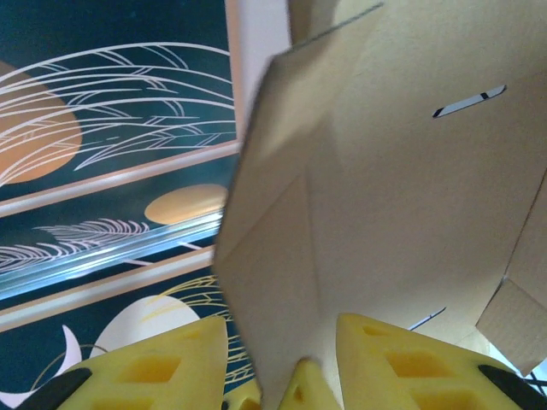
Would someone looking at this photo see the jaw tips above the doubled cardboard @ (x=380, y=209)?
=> No
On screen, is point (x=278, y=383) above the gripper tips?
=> No
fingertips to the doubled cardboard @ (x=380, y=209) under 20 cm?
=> Yes
